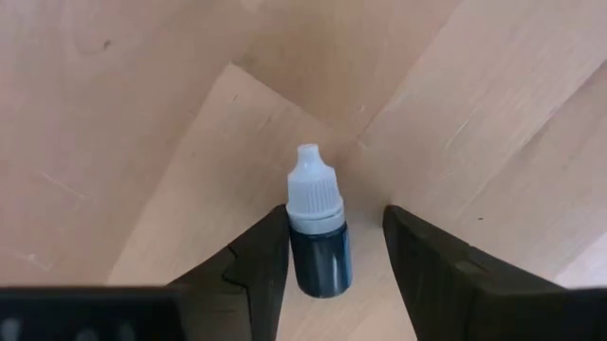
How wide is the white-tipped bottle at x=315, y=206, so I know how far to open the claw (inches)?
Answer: 0.7 in
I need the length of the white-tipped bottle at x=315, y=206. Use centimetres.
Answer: 5.0 cm
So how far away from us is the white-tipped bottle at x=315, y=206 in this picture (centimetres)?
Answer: 9.3 cm
